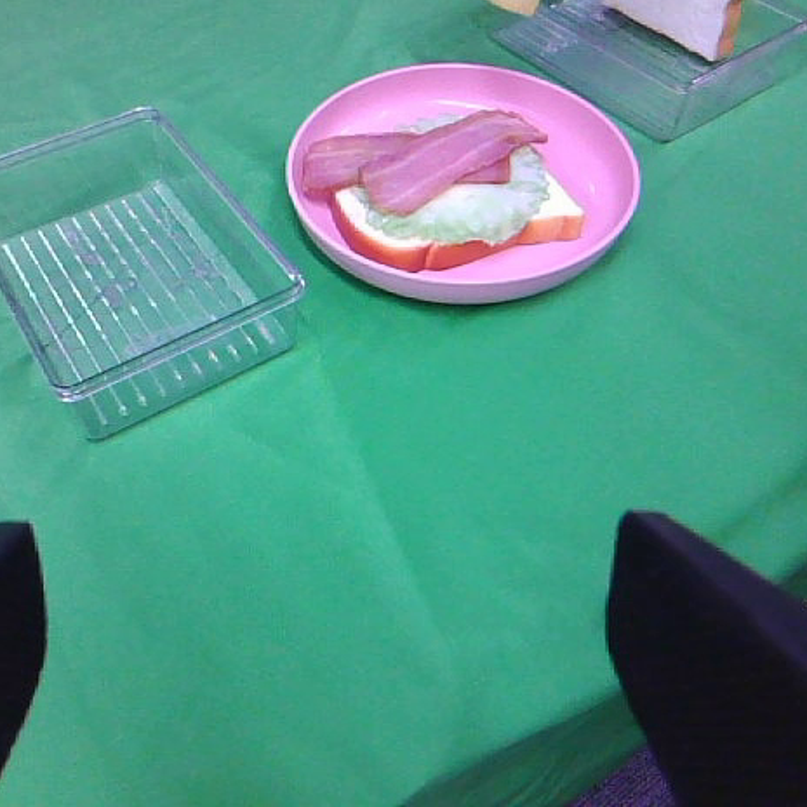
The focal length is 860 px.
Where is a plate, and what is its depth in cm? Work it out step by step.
Location: (588, 153)
Endpoints: (287, 183), (639, 183)
Size in the image = 639 - 287 = 352 px
Physical size: about 20.7 cm
Distance from the camera = focal length * physical size / size in the image = 860 * 20.7 / 352 = 50.6 cm
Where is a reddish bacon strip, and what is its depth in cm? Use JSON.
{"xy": [402, 180], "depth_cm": 51.1}
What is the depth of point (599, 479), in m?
0.412
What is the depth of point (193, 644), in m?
0.364
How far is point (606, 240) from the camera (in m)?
0.475
